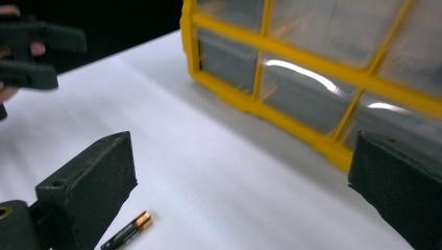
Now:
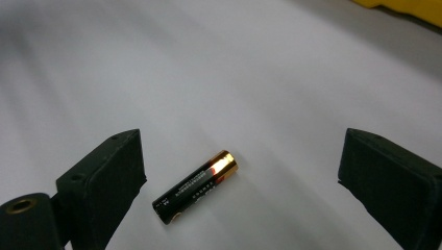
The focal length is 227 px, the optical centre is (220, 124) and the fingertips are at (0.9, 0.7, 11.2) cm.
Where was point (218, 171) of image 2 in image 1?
[140, 223]
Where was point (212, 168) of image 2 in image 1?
[136, 222]
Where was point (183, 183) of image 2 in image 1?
[119, 233]
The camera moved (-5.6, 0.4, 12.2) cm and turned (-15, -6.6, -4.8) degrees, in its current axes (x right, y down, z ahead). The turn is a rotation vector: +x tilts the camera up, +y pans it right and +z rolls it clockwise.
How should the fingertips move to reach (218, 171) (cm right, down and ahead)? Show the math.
In image 1: (140, 223)
Lens distortion: small
With the camera's turn undone = (140, 223) rotated by (15, 6.6, 4.8) degrees = (168, 151)
Shift in x = 168 - 218 = -50 px
Pixels from centre = 168 - 220 = -52 px
Depth = (focal length · move right - pixels from centre · move ahead) / shift = (227 · (-5.6) - (-52) · 12.2) / (-50) = (-1271.2 - (-634.4)) / (-50) = -636.8 / (-50) = 12.7 cm
Right of the camera = (x - centre x) · depth / focal length = (218 - 220) · 12.7 / 227 = -0.1 cm
Down from the camera = (y - centre y) · depth / focal length = (171 - 124) · 12.7 / 227 = 2.6 cm
From the fingertips = (right, down, depth) - fingertips = (-0.1, 2.6, 12.7) - (0.9, 0.7, 11.2) = (-1.0, 1.9, 1.5) cm
Between the fingers? no
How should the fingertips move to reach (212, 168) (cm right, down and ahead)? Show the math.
In image 1: (136, 222)
Lens distortion: small
With the camera's turn undone = (136, 222) rotated by (15, 6.6, 4.8) degrees = (165, 150)
Shift in x = 165 - 212 = -47 px
Pixels from centre = 165 - 220 = -55 px
Depth = (focal length · move right - pixels from centre · move ahead) / shift = (227 · (-5.6) - (-55) · 12.2) / (-47) = (-1271.2 - (-671)) / (-47) = -600.2 / (-47) = 12.8 cm
Right of the camera = (x - centre x) · depth / focal length = (212 - 220) · 12.8 / 227 = -0.5 cm
Down from the camera = (y - centre y) · depth / focal length = (168 - 124) · 12.8 / 227 = 2.5 cm
From the fingertips = (right, down, depth) - fingertips = (-0.5, 2.5, 12.8) - (0.9, 0.7, 11.2) = (-1.4, 1.8, 1.6) cm
Between the fingers? no
